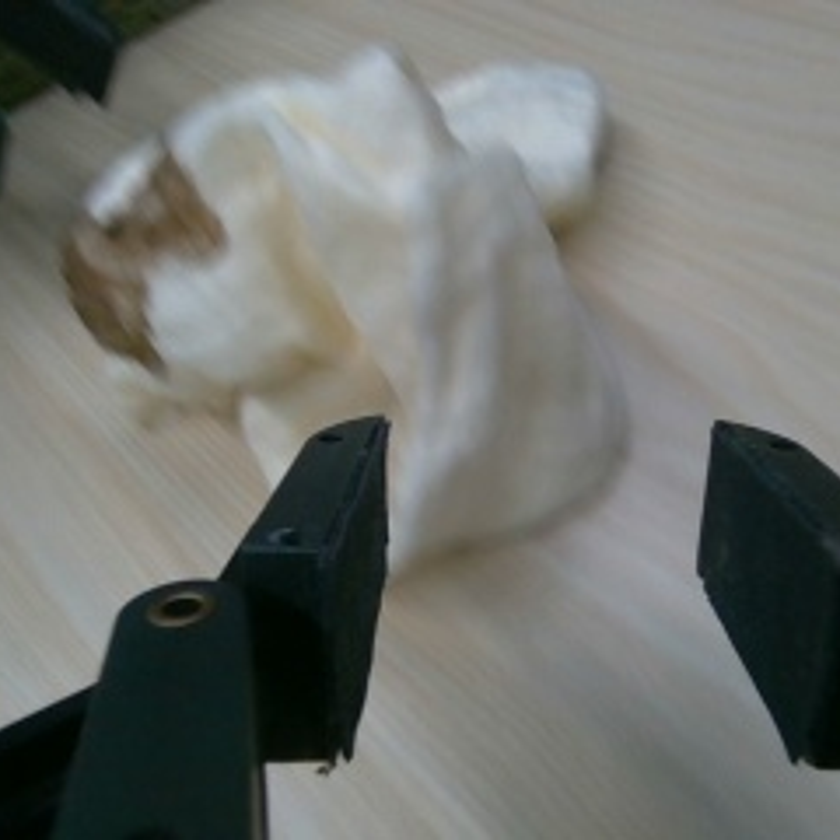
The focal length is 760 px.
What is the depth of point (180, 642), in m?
0.062
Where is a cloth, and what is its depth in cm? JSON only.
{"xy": [432, 313], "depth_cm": 15.2}
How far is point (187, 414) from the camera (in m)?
0.207
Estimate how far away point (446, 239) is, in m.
0.152
